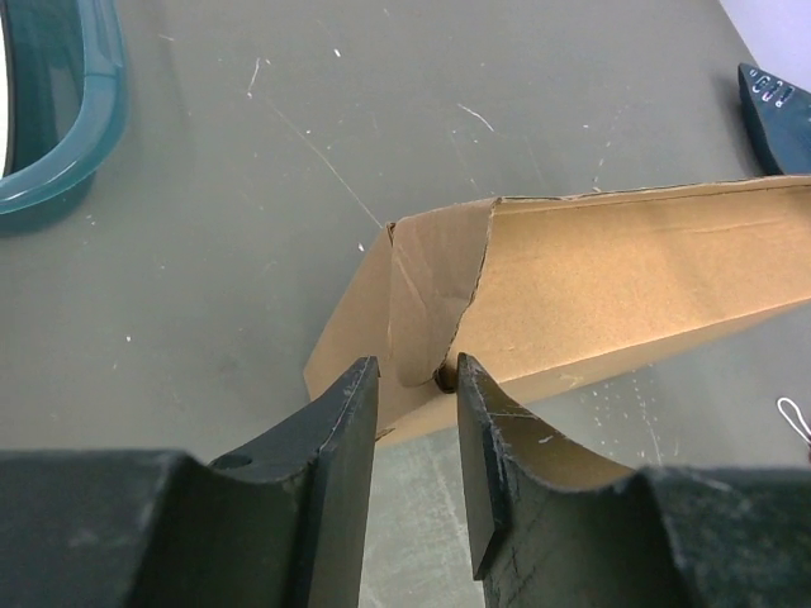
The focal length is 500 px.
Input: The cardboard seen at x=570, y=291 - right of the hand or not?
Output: Yes
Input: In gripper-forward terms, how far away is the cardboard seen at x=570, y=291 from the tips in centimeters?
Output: 4.3 cm
